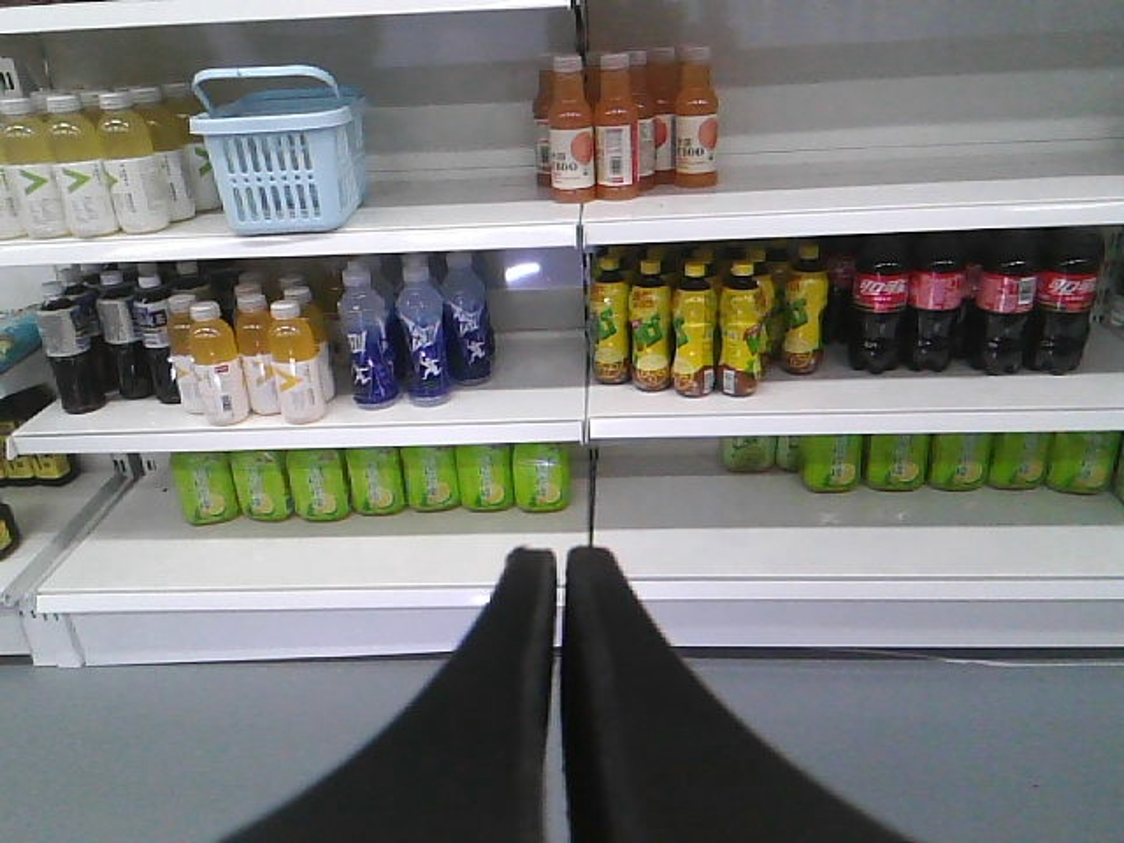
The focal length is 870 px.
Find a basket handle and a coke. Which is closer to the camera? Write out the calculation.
Basket handle: pixel (271, 71), depth ≈ 108.5 cm
Coke: pixel (880, 294), depth ≈ 131.9 cm
Compare the depths: 108.5 < 131.9
Closer to the camera: basket handle
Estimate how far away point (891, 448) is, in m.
1.481
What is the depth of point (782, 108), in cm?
142.1
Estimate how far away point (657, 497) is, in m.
1.547
